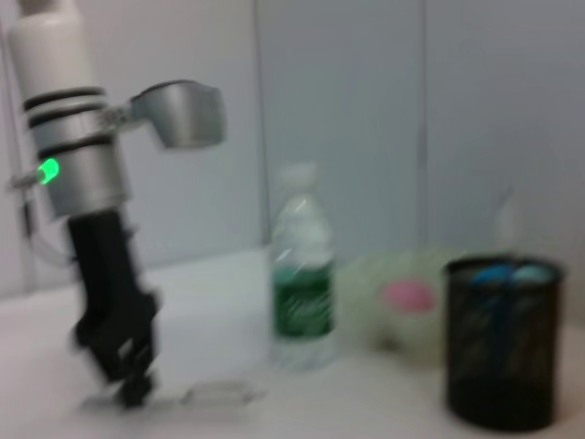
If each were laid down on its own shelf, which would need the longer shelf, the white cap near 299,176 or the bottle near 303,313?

the bottle

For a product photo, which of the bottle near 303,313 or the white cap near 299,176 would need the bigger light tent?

the bottle

